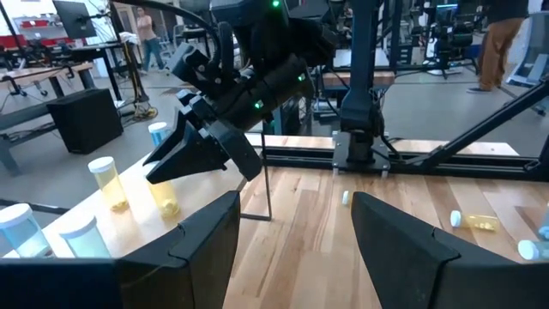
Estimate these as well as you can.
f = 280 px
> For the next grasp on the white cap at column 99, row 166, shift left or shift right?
left
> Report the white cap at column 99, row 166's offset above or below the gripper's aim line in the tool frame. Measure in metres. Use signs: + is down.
0.062
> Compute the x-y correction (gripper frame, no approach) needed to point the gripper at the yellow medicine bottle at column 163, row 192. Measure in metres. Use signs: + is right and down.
(-0.136, 0.087)
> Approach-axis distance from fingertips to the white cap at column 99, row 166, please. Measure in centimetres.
19.4
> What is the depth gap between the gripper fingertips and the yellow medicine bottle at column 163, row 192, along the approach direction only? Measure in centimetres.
17.9
